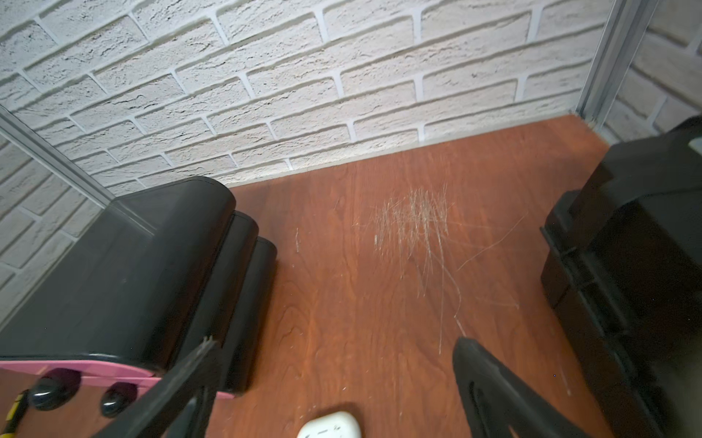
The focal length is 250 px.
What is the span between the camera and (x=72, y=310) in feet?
0.756

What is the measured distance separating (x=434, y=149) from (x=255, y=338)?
0.431 meters

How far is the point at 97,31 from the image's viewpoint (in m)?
0.409

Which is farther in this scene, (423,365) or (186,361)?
(423,365)

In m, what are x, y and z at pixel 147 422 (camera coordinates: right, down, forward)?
(-0.047, 0.047, 0.059)

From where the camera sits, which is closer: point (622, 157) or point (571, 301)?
point (622, 157)

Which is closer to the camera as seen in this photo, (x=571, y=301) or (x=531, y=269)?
(x=571, y=301)

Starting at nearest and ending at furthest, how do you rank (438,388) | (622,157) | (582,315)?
1. (622,157)
2. (582,315)
3. (438,388)

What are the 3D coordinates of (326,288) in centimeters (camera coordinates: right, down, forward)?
(-2.0, 10.0, 36.4)

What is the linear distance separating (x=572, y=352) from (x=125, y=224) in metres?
0.498

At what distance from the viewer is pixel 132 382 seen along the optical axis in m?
0.253

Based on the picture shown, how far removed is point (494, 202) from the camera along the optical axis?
36.5 centimetres

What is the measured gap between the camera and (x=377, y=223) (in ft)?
1.337

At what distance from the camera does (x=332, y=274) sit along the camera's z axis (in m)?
0.375

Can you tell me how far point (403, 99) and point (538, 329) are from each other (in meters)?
0.391

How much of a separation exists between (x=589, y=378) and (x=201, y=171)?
73.2 cm

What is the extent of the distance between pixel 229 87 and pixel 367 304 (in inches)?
17.34

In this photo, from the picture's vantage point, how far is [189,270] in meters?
0.250

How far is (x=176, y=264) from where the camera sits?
9.60 inches

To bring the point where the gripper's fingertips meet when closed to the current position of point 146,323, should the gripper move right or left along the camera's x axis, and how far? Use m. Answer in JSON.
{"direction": "left", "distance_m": 0.168}

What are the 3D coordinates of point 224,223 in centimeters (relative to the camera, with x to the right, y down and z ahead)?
(-14.2, 0.9, 30.1)

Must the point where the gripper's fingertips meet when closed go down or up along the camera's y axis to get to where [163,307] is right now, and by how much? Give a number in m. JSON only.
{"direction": "down", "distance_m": 0.027}

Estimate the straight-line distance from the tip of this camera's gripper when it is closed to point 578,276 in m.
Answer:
0.207

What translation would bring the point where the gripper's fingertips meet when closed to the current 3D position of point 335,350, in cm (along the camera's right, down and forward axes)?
(-0.6, 10.7, 21.1)

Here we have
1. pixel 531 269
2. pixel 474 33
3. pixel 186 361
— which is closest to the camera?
pixel 186 361

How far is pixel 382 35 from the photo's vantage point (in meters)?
0.395

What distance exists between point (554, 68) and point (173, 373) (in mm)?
601
